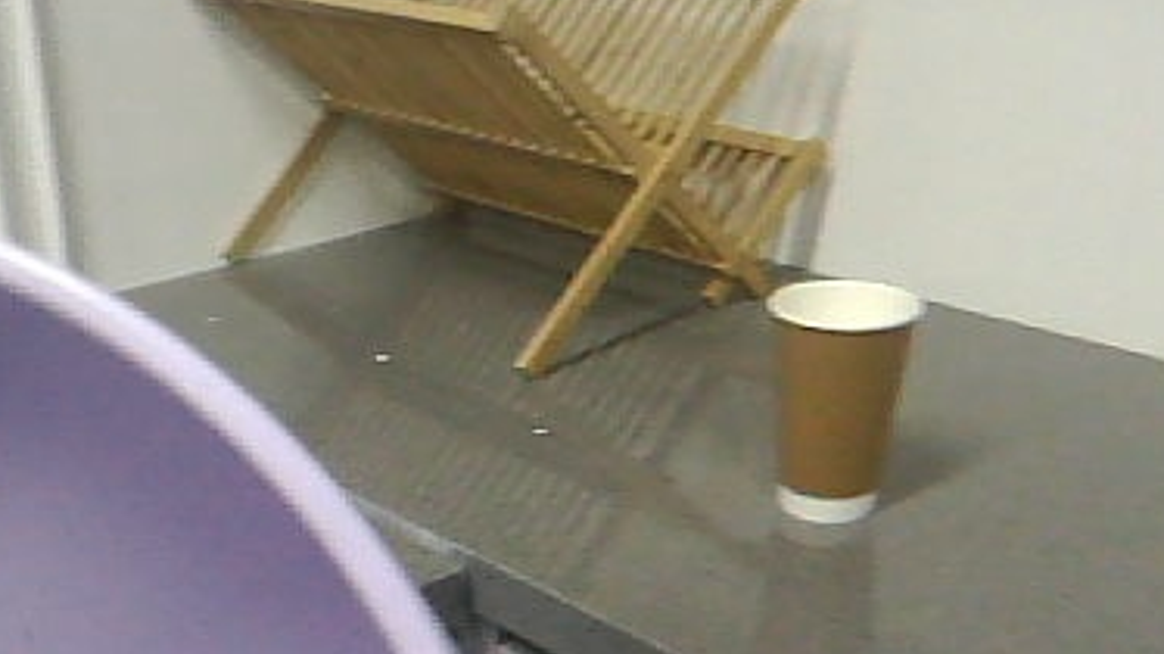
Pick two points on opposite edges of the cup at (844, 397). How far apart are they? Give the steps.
Physical span ≈ 15.0 cm
Endpoints: (844, 281), (844, 521)
Span in pixels = 521 - 281 = 240 px
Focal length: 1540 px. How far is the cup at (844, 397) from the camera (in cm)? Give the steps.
Distance from the camera = focal length · physical span / span in pixels = 1540 · 15.0 / 240 = 96.2 cm
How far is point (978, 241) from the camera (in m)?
1.302
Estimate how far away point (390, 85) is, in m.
1.326
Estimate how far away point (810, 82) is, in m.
1.375
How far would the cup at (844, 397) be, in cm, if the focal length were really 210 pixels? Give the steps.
Distance from the camera = focal length · physical span / span in pixels = 210 · 15.0 / 240 = 13.1 cm
